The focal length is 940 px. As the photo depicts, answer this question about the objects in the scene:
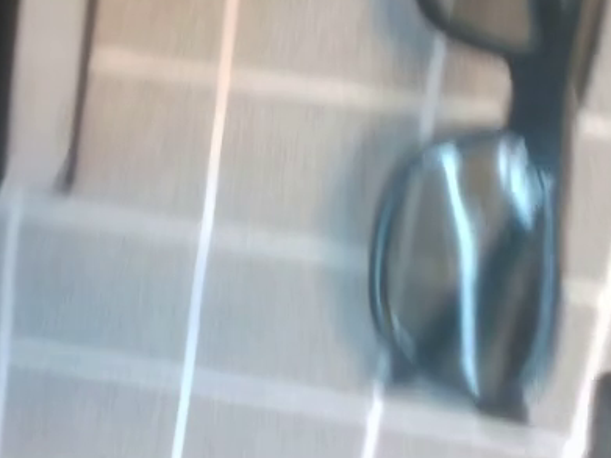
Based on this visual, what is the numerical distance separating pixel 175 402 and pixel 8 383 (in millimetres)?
45

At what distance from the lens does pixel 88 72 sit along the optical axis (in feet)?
0.77

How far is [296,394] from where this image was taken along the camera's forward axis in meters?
0.23

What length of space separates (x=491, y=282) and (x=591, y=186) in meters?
0.03

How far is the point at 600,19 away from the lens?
21.1cm

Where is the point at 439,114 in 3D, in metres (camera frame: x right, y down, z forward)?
(0.031, -0.026, 0.220)

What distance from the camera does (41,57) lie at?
0.704ft

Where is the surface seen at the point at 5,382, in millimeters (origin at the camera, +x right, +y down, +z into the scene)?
(-78, 40, 247)

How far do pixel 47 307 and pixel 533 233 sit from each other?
122 millimetres

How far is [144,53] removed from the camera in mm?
231

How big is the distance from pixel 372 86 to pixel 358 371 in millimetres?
68

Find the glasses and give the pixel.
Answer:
(532, 85)

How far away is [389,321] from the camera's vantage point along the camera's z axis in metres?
0.23

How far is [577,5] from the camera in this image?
0.690 feet

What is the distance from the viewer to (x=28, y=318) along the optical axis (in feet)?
0.80
